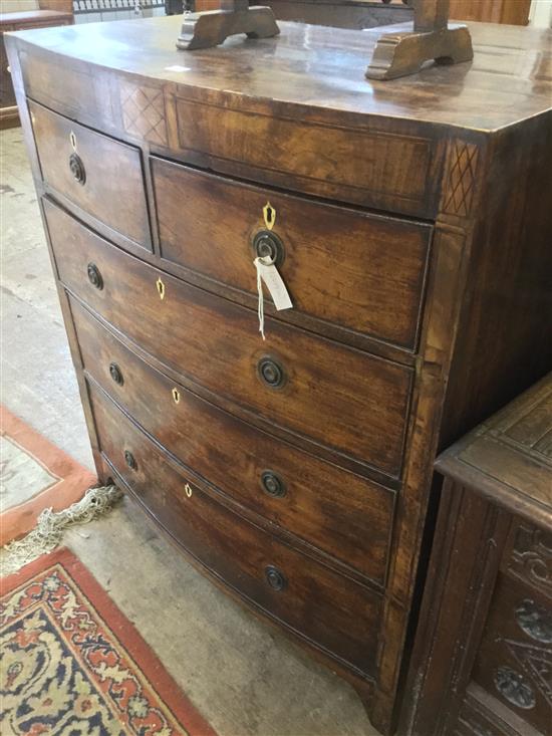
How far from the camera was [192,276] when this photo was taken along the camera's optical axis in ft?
3.03

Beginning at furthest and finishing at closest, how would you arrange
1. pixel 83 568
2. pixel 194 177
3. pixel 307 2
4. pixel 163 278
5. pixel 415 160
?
pixel 307 2 → pixel 83 568 → pixel 163 278 → pixel 194 177 → pixel 415 160

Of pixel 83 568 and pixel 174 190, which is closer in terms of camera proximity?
pixel 174 190

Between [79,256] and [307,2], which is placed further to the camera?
[307,2]

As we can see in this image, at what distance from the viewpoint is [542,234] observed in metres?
0.76

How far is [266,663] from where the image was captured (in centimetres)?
128

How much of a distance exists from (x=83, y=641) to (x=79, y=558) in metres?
0.23

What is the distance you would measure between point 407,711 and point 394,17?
1.57 metres

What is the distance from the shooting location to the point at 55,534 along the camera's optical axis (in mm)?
1564

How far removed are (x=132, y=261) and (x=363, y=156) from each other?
1.69ft

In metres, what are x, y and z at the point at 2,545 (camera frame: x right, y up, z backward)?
(-0.67, -0.43, -1.54)

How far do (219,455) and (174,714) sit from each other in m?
0.53

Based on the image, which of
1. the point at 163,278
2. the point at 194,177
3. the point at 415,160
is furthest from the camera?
the point at 163,278

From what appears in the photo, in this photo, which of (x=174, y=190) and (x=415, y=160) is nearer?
(x=415, y=160)

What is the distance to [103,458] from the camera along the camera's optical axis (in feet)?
5.21

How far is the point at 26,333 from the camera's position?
241 centimetres

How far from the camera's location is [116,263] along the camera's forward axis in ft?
3.58

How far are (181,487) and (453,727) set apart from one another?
621 mm

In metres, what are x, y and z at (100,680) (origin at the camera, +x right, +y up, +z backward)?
(-0.35, -0.62, -1.25)

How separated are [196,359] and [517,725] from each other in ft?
2.35

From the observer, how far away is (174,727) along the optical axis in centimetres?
117

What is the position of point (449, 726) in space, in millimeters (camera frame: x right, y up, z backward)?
(273, -565, -993)

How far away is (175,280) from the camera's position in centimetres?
96
